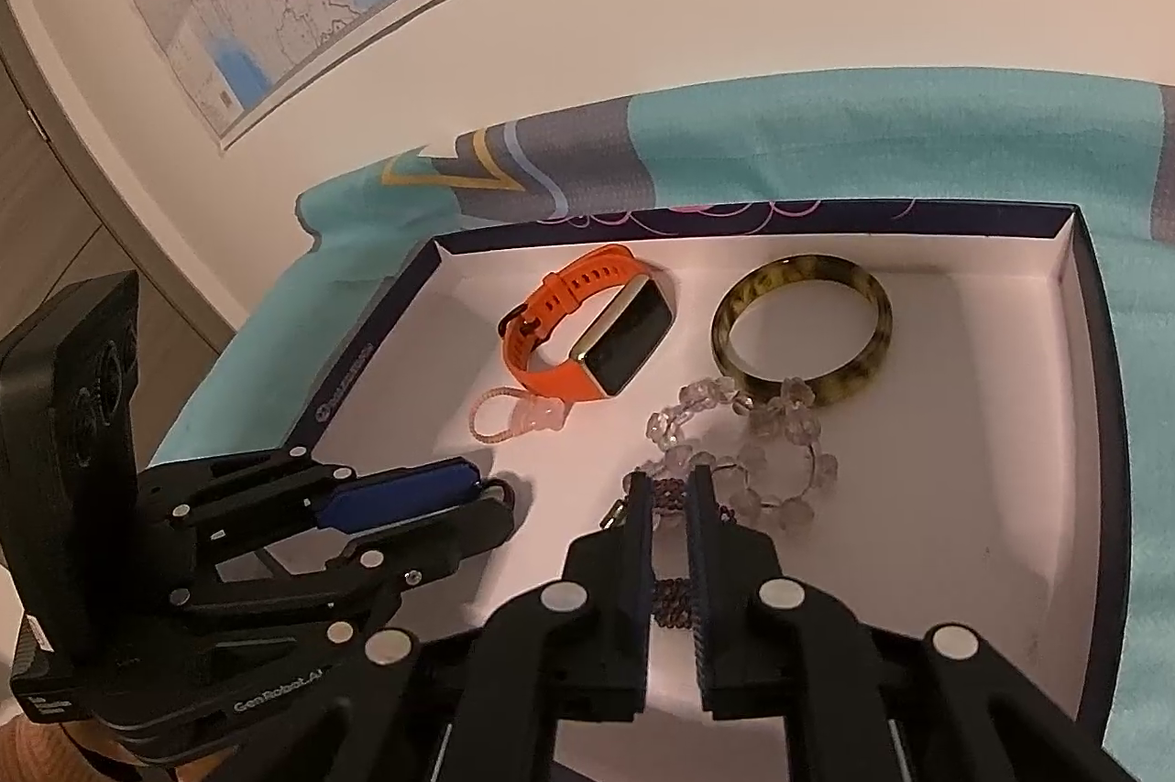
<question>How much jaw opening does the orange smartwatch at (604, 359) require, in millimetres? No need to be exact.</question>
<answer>62 millimeters</answer>
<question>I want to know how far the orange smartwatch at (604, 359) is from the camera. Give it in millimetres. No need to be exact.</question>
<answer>190 millimeters</answer>
